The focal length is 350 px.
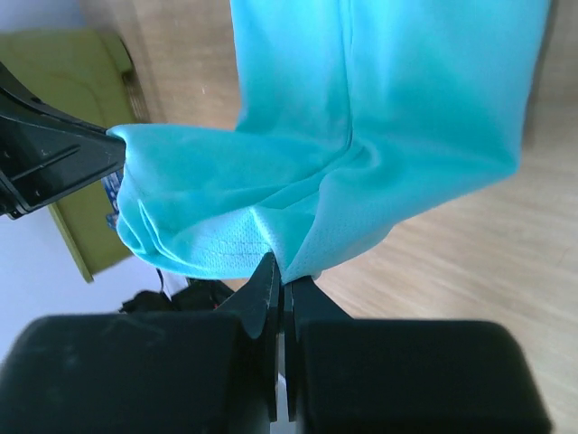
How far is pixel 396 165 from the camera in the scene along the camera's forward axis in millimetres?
194

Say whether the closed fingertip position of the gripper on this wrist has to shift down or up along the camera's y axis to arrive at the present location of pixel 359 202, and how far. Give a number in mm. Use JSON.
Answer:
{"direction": "up", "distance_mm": 24}

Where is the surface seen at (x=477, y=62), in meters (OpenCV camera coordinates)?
(0.087, -0.071, 0.162)

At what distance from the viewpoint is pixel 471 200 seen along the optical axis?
0.202m

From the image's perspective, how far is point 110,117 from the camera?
1.616ft

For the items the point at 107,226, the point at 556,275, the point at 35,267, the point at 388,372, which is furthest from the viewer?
the point at 35,267

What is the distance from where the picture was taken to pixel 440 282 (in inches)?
9.62

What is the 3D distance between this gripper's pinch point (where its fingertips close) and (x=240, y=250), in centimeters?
1.9

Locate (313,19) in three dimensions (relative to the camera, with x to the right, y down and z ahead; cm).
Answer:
(1.5, -12.5, 22.2)

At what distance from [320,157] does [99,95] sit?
15.34 inches

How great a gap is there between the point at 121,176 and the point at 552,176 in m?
0.518

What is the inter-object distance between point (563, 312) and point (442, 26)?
0.162 metres

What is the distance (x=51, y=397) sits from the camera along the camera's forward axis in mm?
30

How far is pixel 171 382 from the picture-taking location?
1.21 inches

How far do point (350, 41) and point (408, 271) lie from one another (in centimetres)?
16.3

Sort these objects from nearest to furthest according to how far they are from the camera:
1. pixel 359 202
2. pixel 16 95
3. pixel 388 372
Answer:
pixel 388 372 → pixel 359 202 → pixel 16 95

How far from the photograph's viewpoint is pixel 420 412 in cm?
2.9

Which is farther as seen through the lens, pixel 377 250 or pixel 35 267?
pixel 35 267

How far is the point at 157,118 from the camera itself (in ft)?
1.683

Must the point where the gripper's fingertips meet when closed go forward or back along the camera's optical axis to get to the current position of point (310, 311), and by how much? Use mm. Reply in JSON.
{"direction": "back", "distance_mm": 66}

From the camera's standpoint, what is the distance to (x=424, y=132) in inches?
7.70

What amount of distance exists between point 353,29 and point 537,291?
181 millimetres

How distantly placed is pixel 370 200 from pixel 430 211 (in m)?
0.083

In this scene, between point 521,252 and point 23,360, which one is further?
point 521,252

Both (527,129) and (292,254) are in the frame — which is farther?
(527,129)

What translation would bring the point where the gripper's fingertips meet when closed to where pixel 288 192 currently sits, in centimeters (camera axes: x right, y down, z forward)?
(0.2, -3.2, 6.0)

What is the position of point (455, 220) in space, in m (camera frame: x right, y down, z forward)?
(0.101, 0.002, 0.215)
